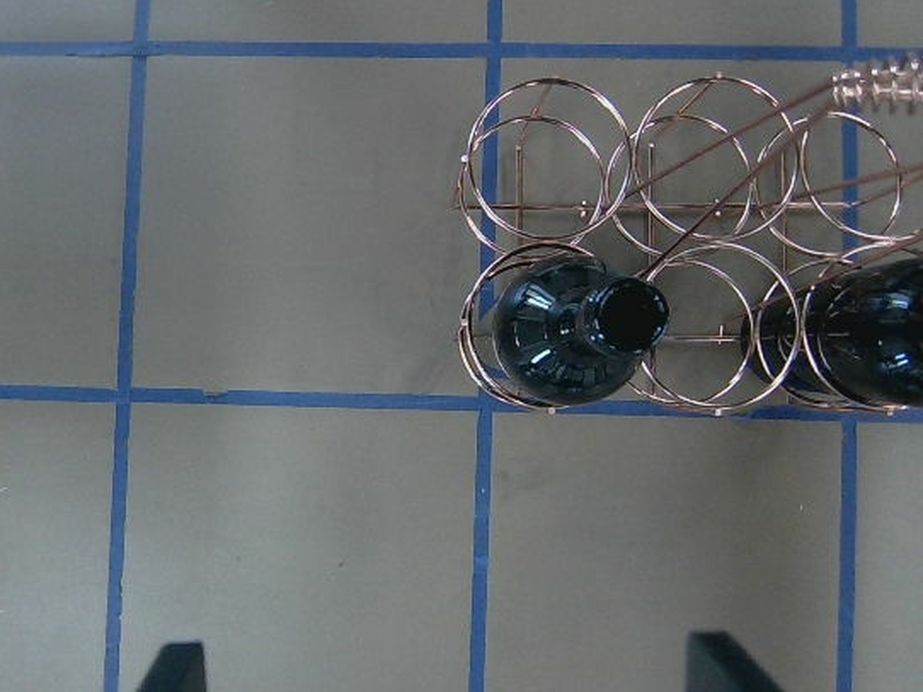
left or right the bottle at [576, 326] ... right
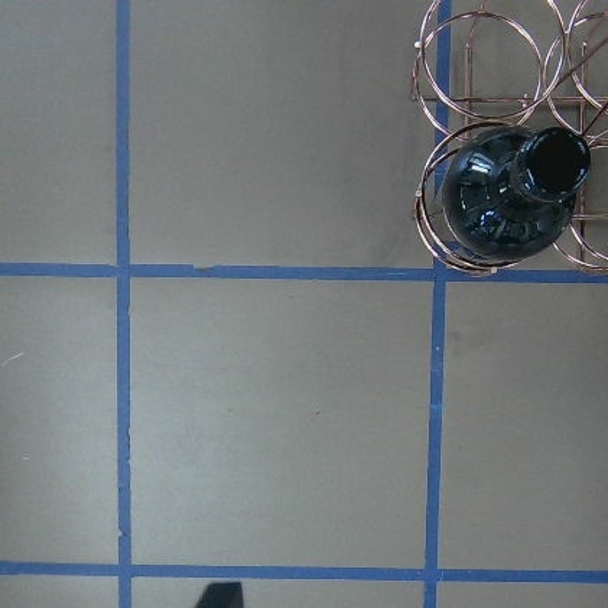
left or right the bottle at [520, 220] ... right
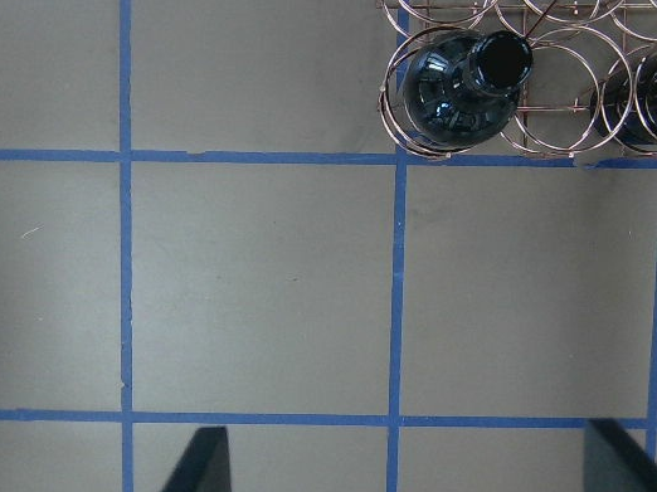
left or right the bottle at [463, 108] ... right
